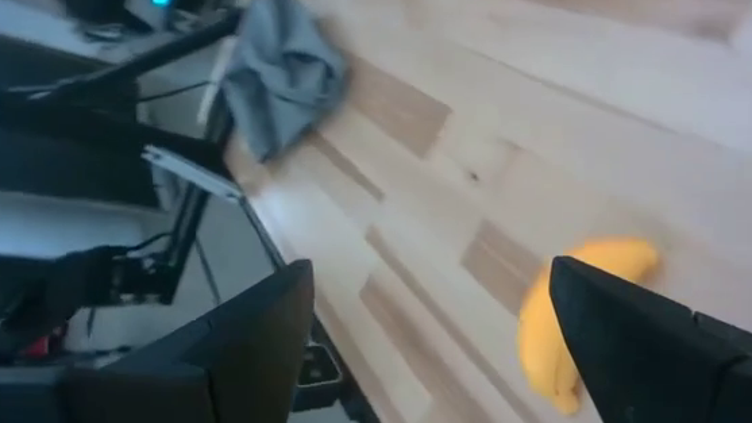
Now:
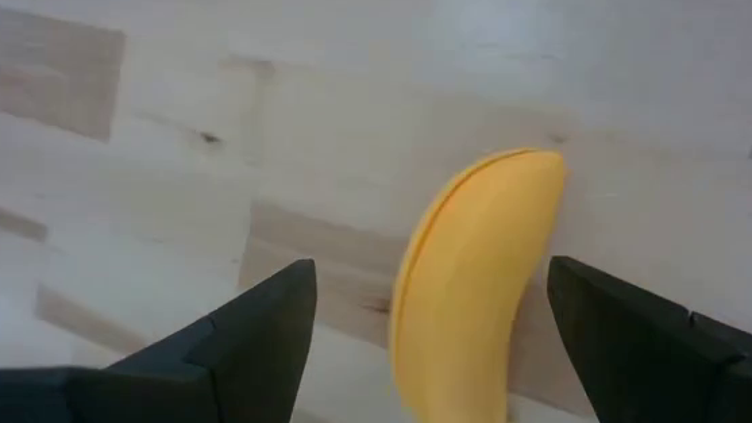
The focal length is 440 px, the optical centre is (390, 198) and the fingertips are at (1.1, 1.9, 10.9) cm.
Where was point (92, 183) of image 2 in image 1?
[411, 181]
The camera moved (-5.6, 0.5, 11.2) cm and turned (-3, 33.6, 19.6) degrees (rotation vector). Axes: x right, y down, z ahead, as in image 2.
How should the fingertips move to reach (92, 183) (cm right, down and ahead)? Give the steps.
Match in image 1: (411, 181)
Lens distortion: small, but the shift is too small to rely on once the turn is undone
Depth by eye ~ 18.7 cm
Right of the camera = (x - centre x) * depth / focal length = (92 - 390) * 18.7 / 440 = -12.7 cm
Down from the camera = (y - centre y) * depth / focal length = (183 - 198) * 18.7 / 440 = -0.6 cm
From the fingertips = (right, down, depth) - fingertips = (-12.7, -0.6, 18.7) - (1.1, 1.9, 10.9) = (-13.8, -2.5, 7.8) cm
Between the fingers? no
